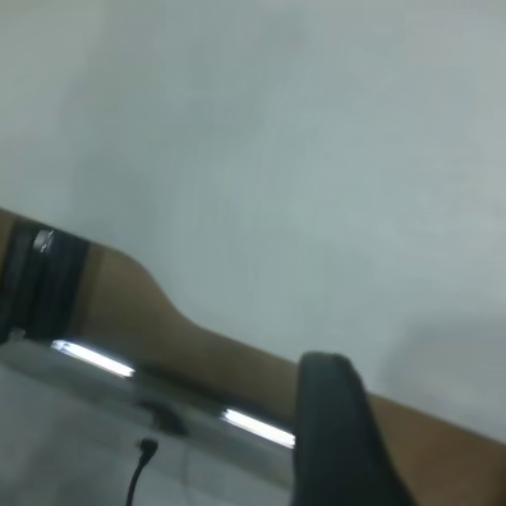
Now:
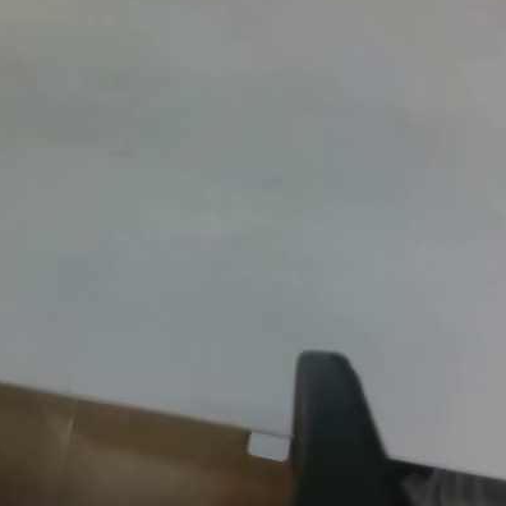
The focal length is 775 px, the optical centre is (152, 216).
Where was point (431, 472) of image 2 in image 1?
out of view
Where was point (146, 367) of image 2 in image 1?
[392, 363]
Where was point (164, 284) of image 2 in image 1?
[420, 283]
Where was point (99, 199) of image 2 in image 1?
[361, 188]
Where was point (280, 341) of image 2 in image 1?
out of view
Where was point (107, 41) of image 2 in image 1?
[390, 16]
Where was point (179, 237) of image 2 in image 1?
[443, 237]
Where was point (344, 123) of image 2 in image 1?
out of view
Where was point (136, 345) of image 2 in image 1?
[383, 340]
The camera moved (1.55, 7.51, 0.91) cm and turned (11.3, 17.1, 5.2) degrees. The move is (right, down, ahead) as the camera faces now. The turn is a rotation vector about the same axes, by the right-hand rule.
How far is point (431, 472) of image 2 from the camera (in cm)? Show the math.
Same point in image 1: out of view, so can't triangulate
Depth by eye ≈ 39.8 cm
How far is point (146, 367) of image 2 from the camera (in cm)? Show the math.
Same point in image 1: (392, 363)
Lens distortion: small
Corrected for the turn = (392, 363) rotated by (-11.3, -17.1, -5.2) degrees = (179, 506)
Shift in y = 506 − 367 = 139 px
Pixels from centre = 506 − 216 = 290 px
Depth = (focal length × move down − pixels from centre × move ahead) / shift = (775 × 7.51 − 290 × 0.91) / 139 = (5820.25 − 263.9) / 139 = 5556.35 / 139 = 40.0 cm
